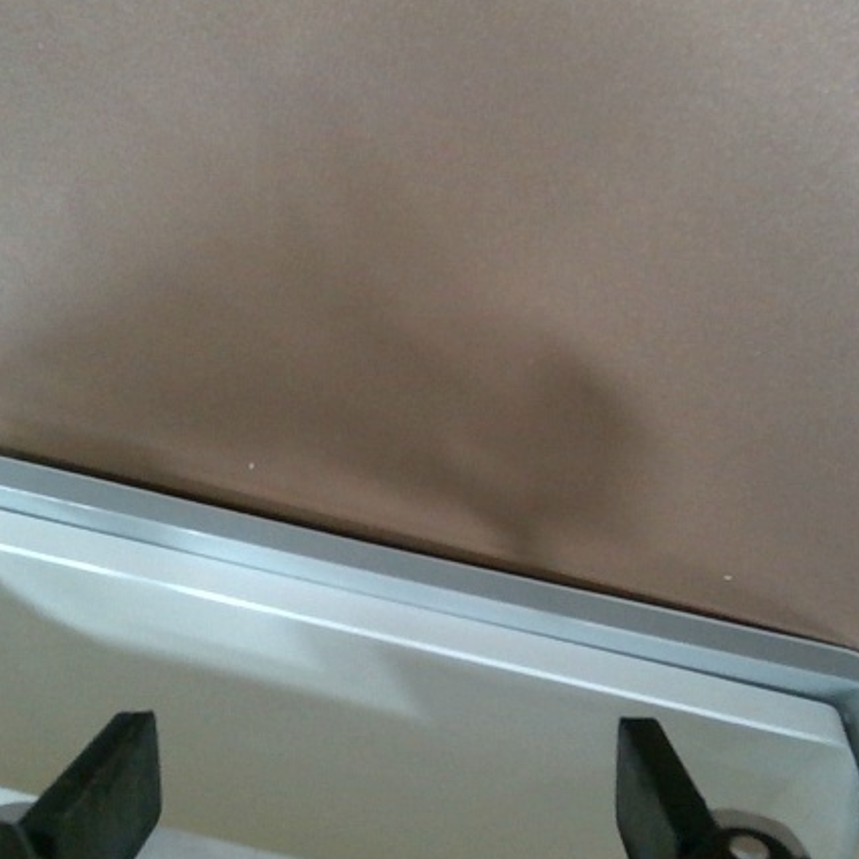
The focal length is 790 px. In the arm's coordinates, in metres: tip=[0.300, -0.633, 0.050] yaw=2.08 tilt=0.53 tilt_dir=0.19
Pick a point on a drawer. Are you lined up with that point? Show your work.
Drawer: at (368, 637)
Spot straight below the gripper: (387, 761)
Offset right in the picture ~ -0.011 m
Offset up in the picture ~ 0.005 m
Picture right, in the arm's axes = (cos(yaw), sin(yaw)) = (cos(2.08), sin(2.08)) = (-0.487, 0.873)
Picture up, in the arm's axes = (-sin(yaw), cos(yaw)) = (-0.873, -0.487)
Move = offset right * picture right + offset up * picture up = -0.011 * (-0.487, 0.873) + 0.005 * (-0.873, -0.487) = (0.001, -0.012) m
Target = tip + move = (0.300, -0.633) + (0.001, -0.012) = (0.301, -0.645) m
Length of the move = sqrt(0.001**2 + (-0.012)**2) = 0.012 m
Lined up (within 0.02 m)? 0.012 < 0.02, so yes
